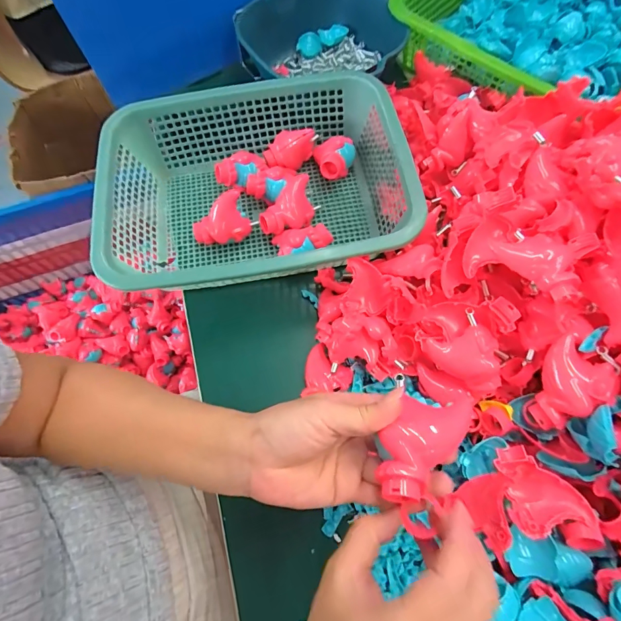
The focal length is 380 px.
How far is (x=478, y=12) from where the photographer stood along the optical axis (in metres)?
0.60

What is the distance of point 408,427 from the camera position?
0.24 meters

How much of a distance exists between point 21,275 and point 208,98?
91.2 centimetres

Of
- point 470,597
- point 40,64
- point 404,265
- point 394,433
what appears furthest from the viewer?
point 40,64

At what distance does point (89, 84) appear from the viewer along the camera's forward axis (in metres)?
1.00

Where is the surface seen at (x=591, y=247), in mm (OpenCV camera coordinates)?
(234, -52, 317)

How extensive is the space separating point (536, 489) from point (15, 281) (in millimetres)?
1287

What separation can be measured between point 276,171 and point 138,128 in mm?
179

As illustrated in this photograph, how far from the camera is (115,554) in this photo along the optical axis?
1.025 feet

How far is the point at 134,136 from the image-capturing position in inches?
18.85

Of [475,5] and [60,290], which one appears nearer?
[475,5]

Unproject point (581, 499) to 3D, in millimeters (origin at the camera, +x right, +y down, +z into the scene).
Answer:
(215, 150, 303)

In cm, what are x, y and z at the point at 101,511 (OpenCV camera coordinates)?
(-17.9, 17.2, 32.7)

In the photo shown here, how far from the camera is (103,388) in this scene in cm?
31.9

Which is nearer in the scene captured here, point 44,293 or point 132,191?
point 132,191

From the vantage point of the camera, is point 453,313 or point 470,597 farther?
point 453,313

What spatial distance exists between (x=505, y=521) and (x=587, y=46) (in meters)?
0.60

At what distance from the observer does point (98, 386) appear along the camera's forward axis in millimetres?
320

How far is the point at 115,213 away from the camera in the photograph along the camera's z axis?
42.7cm

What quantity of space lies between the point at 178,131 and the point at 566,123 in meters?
0.45

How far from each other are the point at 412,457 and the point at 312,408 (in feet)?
0.23

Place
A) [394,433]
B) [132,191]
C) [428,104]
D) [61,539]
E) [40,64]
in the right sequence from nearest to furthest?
[394,433], [61,539], [132,191], [428,104], [40,64]

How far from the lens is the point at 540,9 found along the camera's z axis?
1.824 ft
